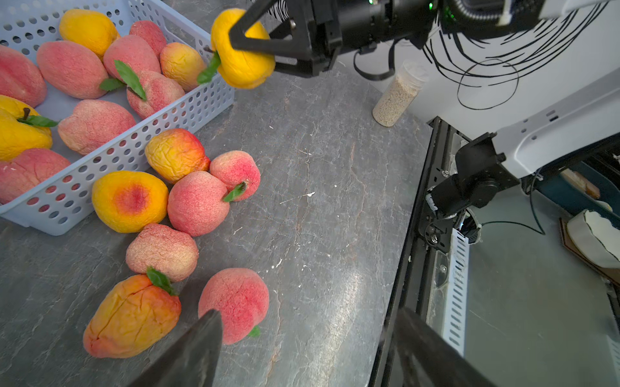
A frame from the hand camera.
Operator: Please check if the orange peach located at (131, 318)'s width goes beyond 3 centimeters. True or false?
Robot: true
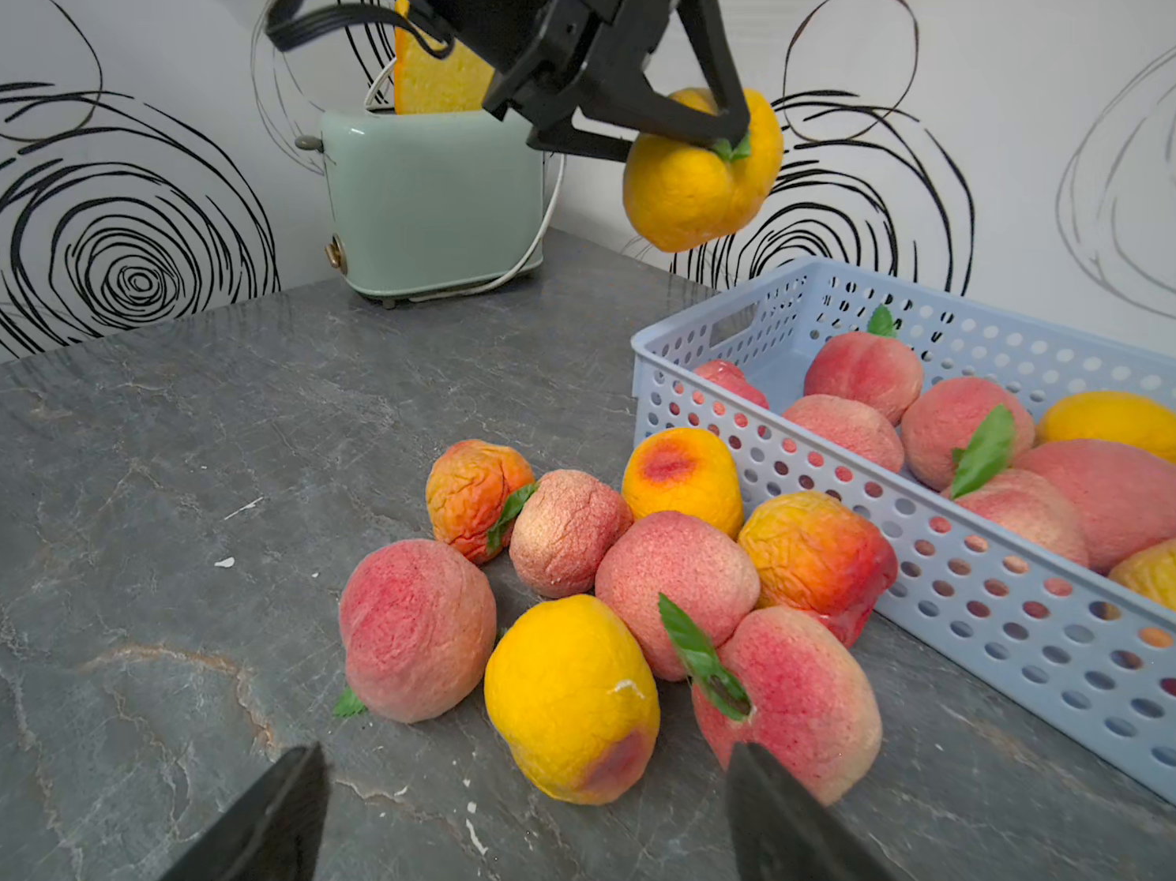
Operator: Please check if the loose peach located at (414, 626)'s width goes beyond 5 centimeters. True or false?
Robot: true
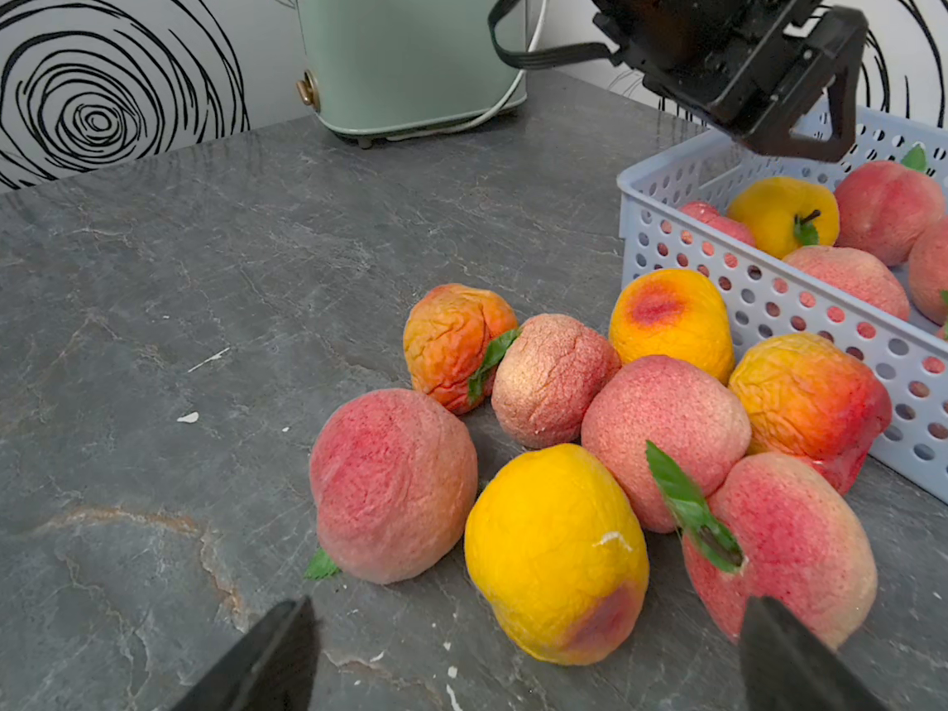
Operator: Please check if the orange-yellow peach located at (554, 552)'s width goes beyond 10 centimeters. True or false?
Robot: false
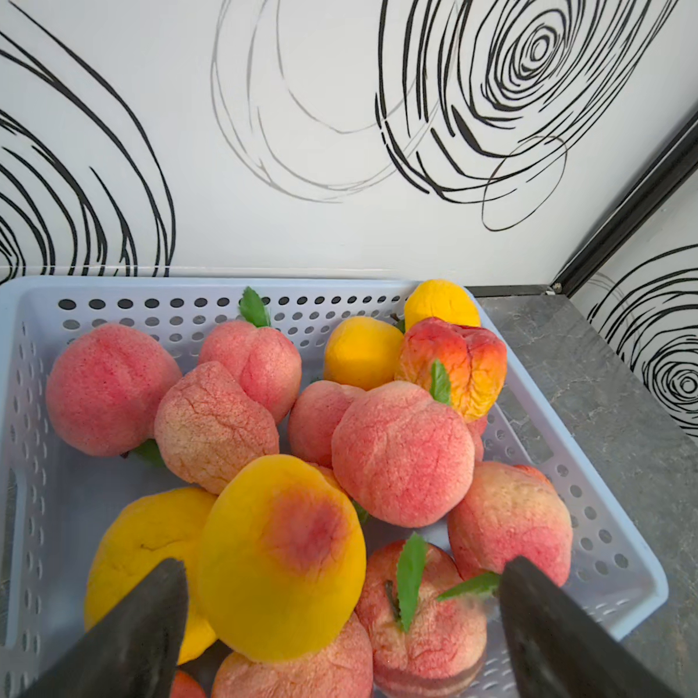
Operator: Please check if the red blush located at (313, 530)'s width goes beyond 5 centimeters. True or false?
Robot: false
